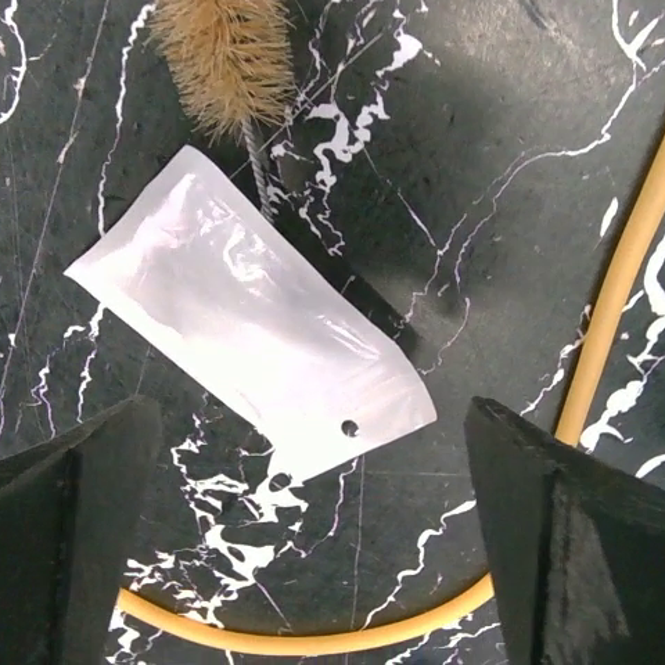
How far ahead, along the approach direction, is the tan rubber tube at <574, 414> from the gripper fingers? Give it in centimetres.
1.7
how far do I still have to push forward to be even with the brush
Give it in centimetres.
3.9
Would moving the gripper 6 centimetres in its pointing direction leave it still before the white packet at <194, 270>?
No
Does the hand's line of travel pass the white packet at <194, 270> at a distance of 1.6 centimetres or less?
No
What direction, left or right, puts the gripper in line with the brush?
left
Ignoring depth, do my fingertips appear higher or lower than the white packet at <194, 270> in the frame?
Lower
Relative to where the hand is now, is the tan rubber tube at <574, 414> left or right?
right
